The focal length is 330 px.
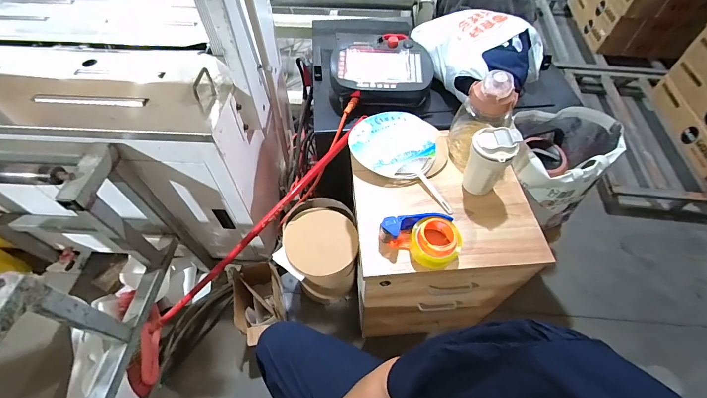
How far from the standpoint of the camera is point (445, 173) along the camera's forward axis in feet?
2.66

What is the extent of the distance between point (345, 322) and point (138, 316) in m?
0.62

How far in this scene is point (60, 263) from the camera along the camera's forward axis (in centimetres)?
123.1

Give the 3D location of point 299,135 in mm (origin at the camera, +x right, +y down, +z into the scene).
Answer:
(-206, -242, 1253)

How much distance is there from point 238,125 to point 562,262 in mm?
1323

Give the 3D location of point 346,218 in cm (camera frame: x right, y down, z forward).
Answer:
(-2.0, 5.6, 93.1)

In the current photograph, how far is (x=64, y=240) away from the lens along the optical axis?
118.7 centimetres

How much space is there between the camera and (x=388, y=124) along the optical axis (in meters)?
0.85

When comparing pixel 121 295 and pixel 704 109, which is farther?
pixel 704 109

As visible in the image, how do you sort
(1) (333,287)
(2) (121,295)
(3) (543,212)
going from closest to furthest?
(3) (543,212), (1) (333,287), (2) (121,295)

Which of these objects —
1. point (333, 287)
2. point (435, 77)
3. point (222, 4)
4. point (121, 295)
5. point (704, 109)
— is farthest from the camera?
point (704, 109)

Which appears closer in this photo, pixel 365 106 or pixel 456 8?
pixel 365 106

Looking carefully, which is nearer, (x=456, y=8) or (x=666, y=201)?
(x=456, y=8)

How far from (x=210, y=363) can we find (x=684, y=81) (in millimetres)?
2407

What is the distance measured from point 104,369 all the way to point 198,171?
1.686 ft

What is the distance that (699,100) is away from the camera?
1.61 meters

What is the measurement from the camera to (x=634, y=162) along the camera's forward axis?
1.58 meters

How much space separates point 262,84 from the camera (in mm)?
881

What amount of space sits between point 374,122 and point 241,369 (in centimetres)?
87.3

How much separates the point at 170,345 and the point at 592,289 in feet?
5.19

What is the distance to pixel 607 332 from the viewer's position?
132.3 centimetres

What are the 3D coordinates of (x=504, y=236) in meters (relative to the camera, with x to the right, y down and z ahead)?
(0.335, 0.083, 0.722)

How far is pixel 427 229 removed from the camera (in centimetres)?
70.3
